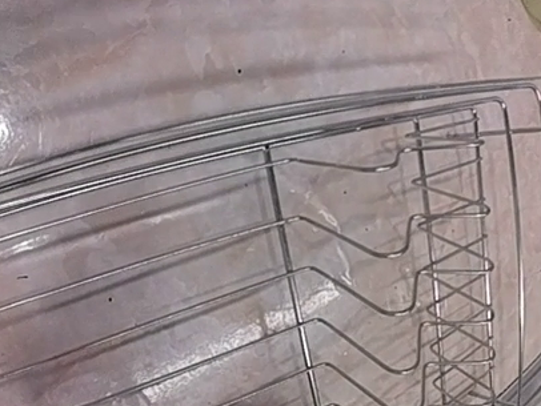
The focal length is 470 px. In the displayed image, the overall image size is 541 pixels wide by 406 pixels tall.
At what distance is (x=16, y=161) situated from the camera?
8.27 inches

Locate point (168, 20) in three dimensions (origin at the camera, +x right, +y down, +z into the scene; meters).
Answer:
(-0.056, -0.098, 0.239)

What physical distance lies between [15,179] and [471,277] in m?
0.338

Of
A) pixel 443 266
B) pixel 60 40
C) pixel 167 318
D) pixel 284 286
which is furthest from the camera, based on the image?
pixel 443 266

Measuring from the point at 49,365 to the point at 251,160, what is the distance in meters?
0.159

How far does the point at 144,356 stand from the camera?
0.245 m

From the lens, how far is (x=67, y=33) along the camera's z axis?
0.708ft

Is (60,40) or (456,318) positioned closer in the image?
(60,40)

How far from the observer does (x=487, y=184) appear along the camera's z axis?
365 mm

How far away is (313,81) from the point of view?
0.926 feet

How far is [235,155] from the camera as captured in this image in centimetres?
26.2

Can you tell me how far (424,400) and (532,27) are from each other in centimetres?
36.4

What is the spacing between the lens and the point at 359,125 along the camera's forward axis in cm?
30.0

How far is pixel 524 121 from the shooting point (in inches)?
15.27

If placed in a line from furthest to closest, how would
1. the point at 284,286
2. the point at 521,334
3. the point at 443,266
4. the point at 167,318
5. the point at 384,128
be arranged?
the point at 521,334 > the point at 443,266 > the point at 384,128 > the point at 284,286 > the point at 167,318

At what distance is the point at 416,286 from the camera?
330 mm

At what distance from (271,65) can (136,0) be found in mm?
87

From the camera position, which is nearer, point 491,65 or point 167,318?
point 167,318

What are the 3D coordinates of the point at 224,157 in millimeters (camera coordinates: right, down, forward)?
(-26, -25, 261)

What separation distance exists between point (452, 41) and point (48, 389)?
0.364 metres

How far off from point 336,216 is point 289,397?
0.401 ft

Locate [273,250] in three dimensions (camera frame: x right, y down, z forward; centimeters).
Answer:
(0.2, 2.8, 27.8)

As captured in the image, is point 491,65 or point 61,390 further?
point 491,65
